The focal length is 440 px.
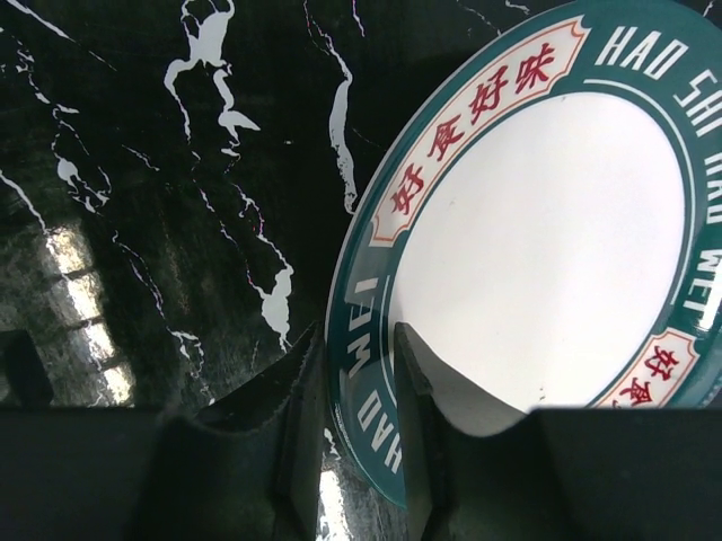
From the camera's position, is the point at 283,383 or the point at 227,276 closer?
the point at 283,383

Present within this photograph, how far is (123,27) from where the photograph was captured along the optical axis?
137 mm

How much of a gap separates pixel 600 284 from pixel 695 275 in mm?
47

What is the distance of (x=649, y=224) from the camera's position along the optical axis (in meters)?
0.195

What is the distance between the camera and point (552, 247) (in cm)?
18.4

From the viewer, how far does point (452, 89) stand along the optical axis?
129mm

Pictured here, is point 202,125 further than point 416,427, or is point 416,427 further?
point 202,125

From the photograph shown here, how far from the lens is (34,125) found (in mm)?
138

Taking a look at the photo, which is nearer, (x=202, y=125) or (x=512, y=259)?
(x=202, y=125)

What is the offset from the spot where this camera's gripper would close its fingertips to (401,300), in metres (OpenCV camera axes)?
(0.014, -0.011, 0.004)

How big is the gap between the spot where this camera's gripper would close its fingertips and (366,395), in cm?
2.1

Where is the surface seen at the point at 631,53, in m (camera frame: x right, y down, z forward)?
(0.090, -0.076, 0.149)

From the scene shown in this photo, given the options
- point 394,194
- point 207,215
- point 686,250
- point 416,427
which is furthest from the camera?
point 686,250

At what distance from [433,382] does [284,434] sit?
3.5 centimetres

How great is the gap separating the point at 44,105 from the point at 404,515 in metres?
0.234

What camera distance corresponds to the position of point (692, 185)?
0.620 feet

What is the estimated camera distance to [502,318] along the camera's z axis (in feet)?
0.619

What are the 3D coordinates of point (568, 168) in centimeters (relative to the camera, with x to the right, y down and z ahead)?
(7.9, -4.2, 17.1)

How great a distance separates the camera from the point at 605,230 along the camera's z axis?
0.190 meters

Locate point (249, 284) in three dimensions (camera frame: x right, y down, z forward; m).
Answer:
(-0.045, 0.004, 0.172)

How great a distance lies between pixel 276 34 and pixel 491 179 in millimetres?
89

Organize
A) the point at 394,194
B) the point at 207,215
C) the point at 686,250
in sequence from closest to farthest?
the point at 394,194
the point at 207,215
the point at 686,250

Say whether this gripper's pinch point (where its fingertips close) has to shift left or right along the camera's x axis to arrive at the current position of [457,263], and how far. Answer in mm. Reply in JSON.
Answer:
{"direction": "right", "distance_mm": 36}

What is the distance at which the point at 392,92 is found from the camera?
0.537 feet

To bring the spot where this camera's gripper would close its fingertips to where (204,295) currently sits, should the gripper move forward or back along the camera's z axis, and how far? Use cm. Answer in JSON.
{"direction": "forward", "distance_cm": 1.9}

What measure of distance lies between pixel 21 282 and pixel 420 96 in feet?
0.514

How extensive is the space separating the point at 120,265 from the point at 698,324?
0.826 ft
